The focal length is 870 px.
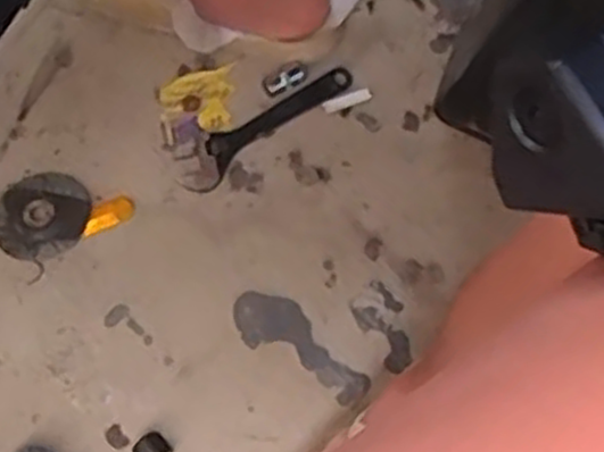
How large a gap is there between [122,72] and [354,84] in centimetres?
23.3

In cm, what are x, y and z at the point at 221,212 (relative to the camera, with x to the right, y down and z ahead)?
(-7.6, -1.2, 81.8)

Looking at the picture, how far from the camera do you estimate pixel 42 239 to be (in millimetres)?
790

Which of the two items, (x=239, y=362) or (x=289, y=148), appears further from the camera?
(x=289, y=148)

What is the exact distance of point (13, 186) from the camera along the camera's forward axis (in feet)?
2.694

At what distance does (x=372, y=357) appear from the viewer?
0.764 meters

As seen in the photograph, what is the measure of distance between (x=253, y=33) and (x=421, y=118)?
0.617 feet

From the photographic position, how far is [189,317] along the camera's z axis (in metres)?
0.774

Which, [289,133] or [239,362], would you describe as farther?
[289,133]

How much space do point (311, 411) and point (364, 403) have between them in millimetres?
46

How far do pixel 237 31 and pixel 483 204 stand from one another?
11.61 inches

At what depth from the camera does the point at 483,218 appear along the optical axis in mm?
826

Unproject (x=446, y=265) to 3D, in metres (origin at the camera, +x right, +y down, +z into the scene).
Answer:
(0.133, 0.036, 0.804)

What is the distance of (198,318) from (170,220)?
3.98 inches

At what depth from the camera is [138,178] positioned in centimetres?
83.1

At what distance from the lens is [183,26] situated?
84.1cm

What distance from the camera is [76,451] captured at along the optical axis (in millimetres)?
723

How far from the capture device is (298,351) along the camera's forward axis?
0.765 metres

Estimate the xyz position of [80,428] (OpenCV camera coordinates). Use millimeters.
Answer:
(-187, 171, 731)

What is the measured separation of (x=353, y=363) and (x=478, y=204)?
0.200 metres

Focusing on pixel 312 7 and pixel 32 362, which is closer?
pixel 32 362
